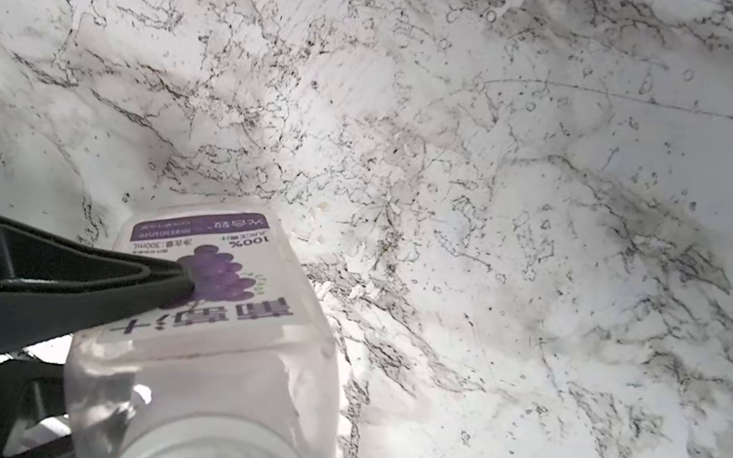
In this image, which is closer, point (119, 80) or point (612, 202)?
point (119, 80)

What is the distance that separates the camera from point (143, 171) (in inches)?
10.13

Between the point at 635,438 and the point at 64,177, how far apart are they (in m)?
0.36

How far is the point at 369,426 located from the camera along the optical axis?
0.31m

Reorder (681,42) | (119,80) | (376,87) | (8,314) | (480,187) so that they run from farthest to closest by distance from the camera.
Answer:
(681,42)
(480,187)
(376,87)
(119,80)
(8,314)

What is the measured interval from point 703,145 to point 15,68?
36.5cm

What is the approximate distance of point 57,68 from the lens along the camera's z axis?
9.39 inches

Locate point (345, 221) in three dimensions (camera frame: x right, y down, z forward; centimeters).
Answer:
(-1.4, -0.4, 29.4)

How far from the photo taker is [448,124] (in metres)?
0.30

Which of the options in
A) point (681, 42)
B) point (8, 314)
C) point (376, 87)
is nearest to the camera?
point (8, 314)

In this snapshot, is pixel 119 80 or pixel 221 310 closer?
pixel 221 310

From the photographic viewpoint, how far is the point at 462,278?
319mm

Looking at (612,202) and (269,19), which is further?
(612,202)

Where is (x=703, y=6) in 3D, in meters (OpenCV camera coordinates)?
(0.164, -0.104, 0.337)

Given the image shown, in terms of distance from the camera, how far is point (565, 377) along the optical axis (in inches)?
13.70

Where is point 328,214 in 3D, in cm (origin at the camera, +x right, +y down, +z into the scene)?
(-2.3, -0.7, 29.1)

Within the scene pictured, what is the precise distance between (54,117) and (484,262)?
24.2 centimetres

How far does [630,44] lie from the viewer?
328 mm

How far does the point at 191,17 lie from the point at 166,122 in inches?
1.92

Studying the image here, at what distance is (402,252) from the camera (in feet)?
1.00

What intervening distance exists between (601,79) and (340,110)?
5.45 inches

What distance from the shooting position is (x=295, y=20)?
27.3 cm

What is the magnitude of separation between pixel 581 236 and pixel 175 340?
26.8 centimetres
